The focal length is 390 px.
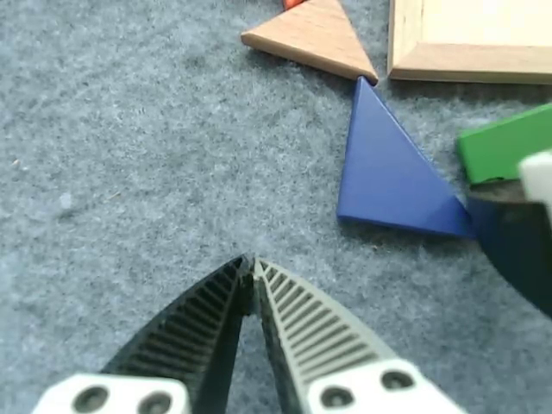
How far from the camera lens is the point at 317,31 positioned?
0.127 metres

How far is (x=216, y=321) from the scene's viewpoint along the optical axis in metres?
0.097

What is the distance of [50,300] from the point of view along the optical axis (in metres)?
0.136

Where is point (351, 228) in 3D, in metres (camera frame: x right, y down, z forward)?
(0.026, 0.007, 0.132)

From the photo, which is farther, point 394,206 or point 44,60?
point 44,60

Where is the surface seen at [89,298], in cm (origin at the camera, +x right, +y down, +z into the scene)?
(-6.4, 3.2, 13.6)

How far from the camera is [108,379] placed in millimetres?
73

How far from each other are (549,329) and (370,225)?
6.6 centimetres

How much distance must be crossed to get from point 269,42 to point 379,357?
10.1cm

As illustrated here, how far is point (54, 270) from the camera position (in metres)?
0.137

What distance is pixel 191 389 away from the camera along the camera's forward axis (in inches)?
2.99

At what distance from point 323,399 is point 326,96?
98 millimetres

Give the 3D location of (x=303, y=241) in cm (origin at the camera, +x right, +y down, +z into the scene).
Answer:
(1.0, 1.2, 13.3)

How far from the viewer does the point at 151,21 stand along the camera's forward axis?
141mm

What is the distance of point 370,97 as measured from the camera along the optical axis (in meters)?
0.125

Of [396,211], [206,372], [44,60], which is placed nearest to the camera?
[206,372]

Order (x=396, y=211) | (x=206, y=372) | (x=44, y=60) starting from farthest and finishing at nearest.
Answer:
(x=44, y=60) → (x=396, y=211) → (x=206, y=372)

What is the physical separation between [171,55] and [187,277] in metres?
0.079

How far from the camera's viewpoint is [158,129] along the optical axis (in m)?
0.138

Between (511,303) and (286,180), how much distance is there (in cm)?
8.4

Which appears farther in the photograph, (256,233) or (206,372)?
(256,233)

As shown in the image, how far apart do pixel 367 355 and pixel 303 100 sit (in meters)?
0.087
